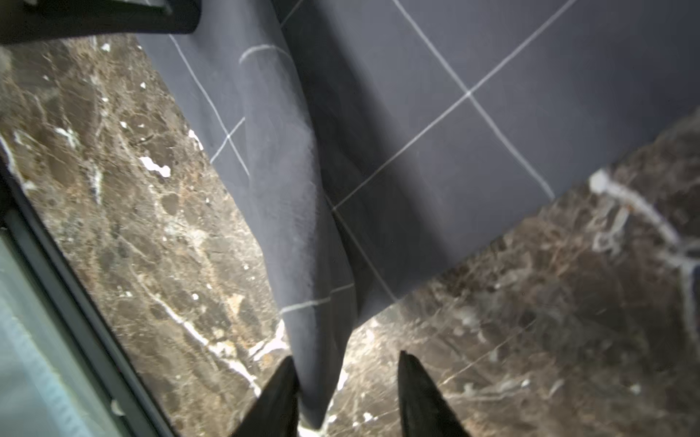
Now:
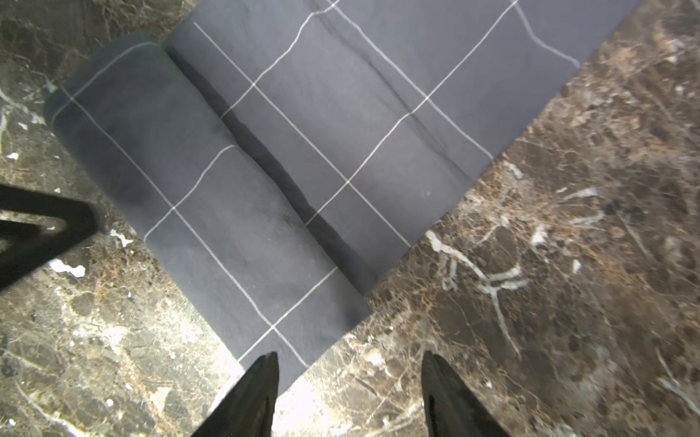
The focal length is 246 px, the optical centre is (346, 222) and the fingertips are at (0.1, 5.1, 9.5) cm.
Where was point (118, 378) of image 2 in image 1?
[200, 277]
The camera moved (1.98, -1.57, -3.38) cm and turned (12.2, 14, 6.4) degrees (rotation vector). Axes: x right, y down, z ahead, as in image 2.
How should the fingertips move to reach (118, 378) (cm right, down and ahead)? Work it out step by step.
Match in image 1: (200, 277)
Lens distortion: small, but non-square pixels can throw off triangulation
Estimated depth ≈ 17.5 cm
Right of the camera ≈ -16.3 cm
Down from the camera ≈ 10.4 cm
Offset = (right, down, depth) − fingertips = (-16.3, 10.4, 17.5) − (0.1, 5.1, 9.5) = (-16.4, 5.3, 8.0) cm
If I closed now, would that point be between the fingertips? no
